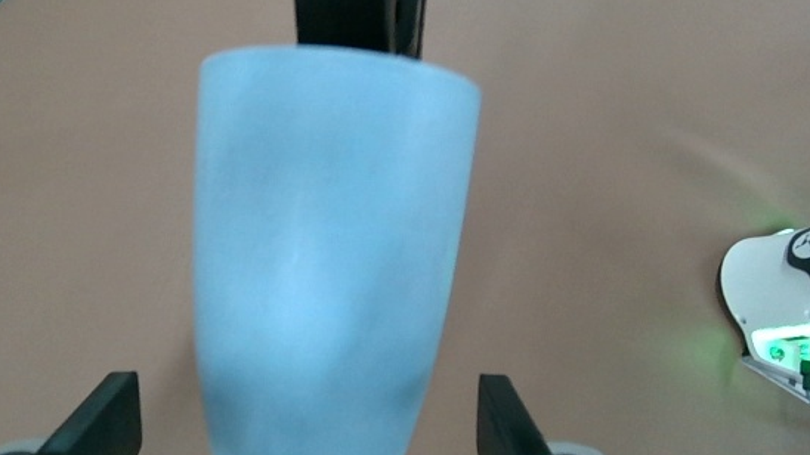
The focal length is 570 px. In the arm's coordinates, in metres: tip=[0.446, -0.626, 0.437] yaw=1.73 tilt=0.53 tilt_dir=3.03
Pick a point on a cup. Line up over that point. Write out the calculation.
Cup: at (325, 303)
Going straight down, the gripper lands at: (308, 409)
Gap right in the picture ≈ 0.003 m
Gap up in the picture ≈ 0.028 m
Picture right, in the arm's axes = (cos(yaw), sin(yaw)) = (cos(1.73), sin(1.73)) = (-0.159, 0.987)
Picture up, in the arm's axes = (-sin(yaw), cos(yaw)) = (-0.987, -0.159)
Move = gap right * picture right + gap up * picture up = 0.003 * (-0.159, 0.987) + 0.028 * (-0.987, -0.159) = (-0.028, -0.001) m
New position = tip + move = (0.446, -0.626) + (-0.028, -0.001) = (0.418, -0.627) m
Distance to move = sqrt((-0.028)^2 + (-0.001)^2) = 0.028 m
Lined up to begin with (within 0.02 m)? 0.028 >= 0.02, so no
